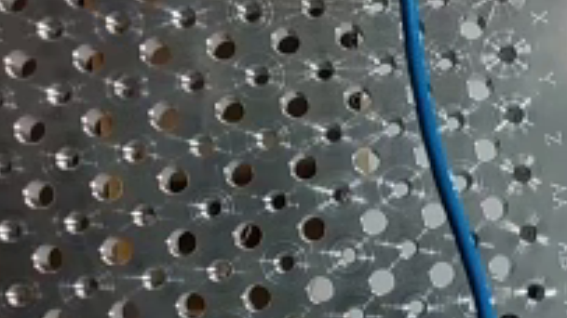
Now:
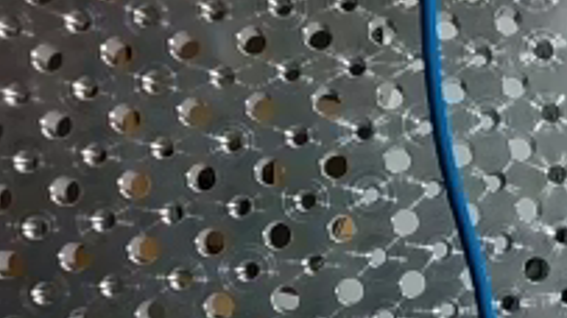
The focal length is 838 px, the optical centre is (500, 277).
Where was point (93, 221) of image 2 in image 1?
[76, 287]
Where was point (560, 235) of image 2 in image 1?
[532, 292]
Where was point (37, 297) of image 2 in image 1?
out of view
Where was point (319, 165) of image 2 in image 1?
[298, 229]
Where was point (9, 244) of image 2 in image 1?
out of view
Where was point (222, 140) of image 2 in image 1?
[202, 207]
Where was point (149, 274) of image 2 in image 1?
out of view
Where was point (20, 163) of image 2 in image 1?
[4, 231]
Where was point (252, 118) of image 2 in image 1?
[232, 184]
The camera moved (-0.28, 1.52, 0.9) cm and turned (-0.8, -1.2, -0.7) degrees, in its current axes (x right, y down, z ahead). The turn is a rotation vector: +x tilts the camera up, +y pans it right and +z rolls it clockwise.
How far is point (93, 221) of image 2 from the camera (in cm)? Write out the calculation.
Match in image 1: (76, 287)
Lens distortion: small
Corrected for the turn = (76, 287) rotated by (0.8, 1.2, 0.7) degrees = (98, 270)
Shift in y = 270 − 221 = 49 px
Pixels from centre = 270 − 277 = -7 px
Depth = (focal length × move down − pixels from centre × move ahead) / shift = (838 × 1.52 − (-7) × 0.9) / 49 = (1273.76 − (-6.3)) / 49 = 1280.06 / 49 = 26.1 cm
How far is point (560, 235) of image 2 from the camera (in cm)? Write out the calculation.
Match in image 1: (532, 292)
Lens distortion: small
Corrected for the turn = (532, 292) rotated by (0.8, 1.2, 0.7) degrees = (549, 281)
Shift in y = 281 − 235 = 46 px
Pixels from centre = 281 − 277 = 4 px
Depth = (focal length × move down − pixels from centre × move ahead) / shift = (838 × 1.52 − 4 × 0.9) / 46 = (1273.76 − 3.6) / 46 = 1270.16 / 46 = 27.6 cm
